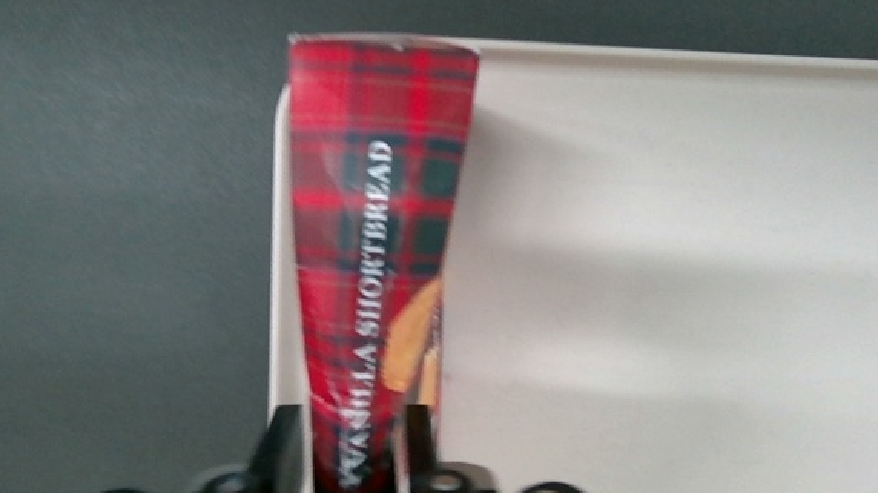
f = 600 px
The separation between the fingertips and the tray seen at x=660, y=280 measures 14.4 cm.
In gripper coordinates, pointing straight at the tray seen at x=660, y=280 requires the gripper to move up.
